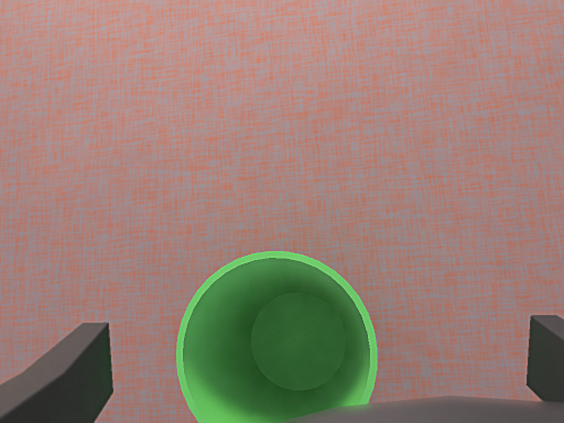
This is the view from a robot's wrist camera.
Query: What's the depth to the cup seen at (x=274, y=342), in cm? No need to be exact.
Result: I'd estimate 30 cm.
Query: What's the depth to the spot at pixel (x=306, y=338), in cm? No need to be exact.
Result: I'd estimate 29 cm.
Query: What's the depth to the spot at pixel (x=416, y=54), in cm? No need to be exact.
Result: I'd estimate 32 cm.
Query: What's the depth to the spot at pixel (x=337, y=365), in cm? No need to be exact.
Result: I'd estimate 29 cm.
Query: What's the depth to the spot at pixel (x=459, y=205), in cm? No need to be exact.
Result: I'd estimate 30 cm.
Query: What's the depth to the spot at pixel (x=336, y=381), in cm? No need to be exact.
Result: I'd estimate 27 cm.
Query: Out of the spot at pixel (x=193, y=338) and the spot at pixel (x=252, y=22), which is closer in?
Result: The spot at pixel (x=193, y=338) is nearer the lens.
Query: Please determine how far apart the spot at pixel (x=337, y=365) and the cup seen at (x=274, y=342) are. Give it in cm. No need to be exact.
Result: It comes to 4 cm.
